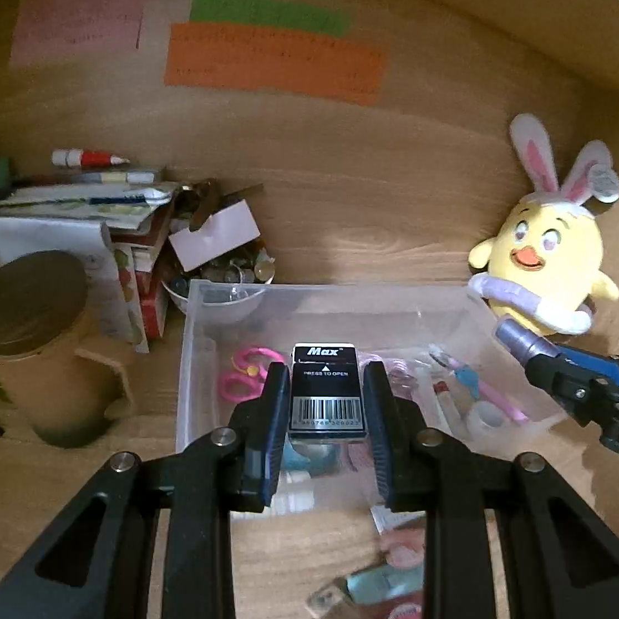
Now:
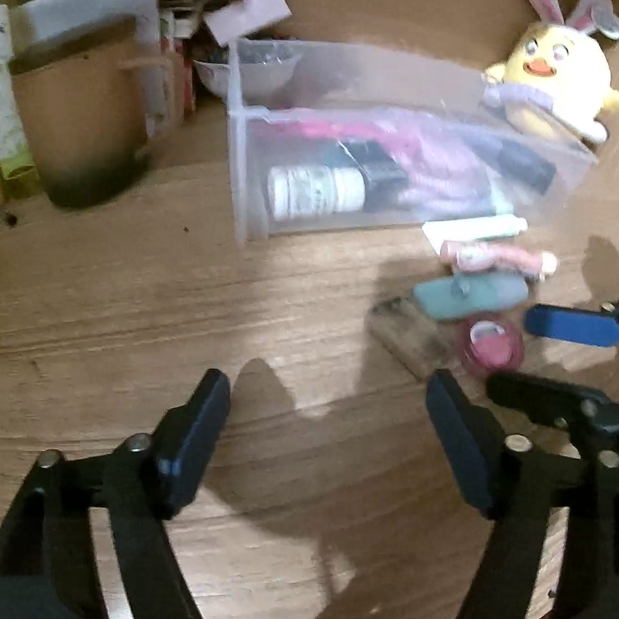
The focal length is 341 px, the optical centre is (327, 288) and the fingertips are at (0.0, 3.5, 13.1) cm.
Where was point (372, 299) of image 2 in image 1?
[312, 584]
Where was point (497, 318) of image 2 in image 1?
[418, 599]
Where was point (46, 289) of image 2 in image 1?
[43, 524]
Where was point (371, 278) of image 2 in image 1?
[313, 565]
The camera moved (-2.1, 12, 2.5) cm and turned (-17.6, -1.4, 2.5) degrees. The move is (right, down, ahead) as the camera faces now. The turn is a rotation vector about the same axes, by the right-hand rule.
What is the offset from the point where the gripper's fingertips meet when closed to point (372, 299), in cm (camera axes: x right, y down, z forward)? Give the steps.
Match in image 1: (312, 584)
Lens distortion: too large to triangulate
Depth ≈ 16.9 cm
Right of the camera = (x − centre x) × depth / focal length = (372 − 327) × 16.9 / 341 = 2.2 cm
Down from the camera = (y − centre y) × depth / focal length = (299 − 288) × 16.9 / 341 = 0.5 cm
From the fingertips = (right, down, depth) − fingertips = (2.2, 0.5, 16.9) − (0.0, 3.5, 13.1) = (2.2, -3.0, 3.8) cm
Is that point where the fingertips would close? no
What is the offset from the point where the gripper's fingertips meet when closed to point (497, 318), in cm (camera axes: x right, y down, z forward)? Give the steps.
Match in image 1: (418, 599)
Lens distortion: too large to triangulate
Depth ≈ 15.7 cm
Right of the camera ≈ 8.6 cm
Down from the camera ≈ 1.5 cm
From the fingertips = (right, down, depth) − fingertips = (8.6, 1.5, 15.7) − (0.0, 3.5, 13.1) = (8.6, -2.0, 2.6) cm
Is that point where the fingertips would close? no
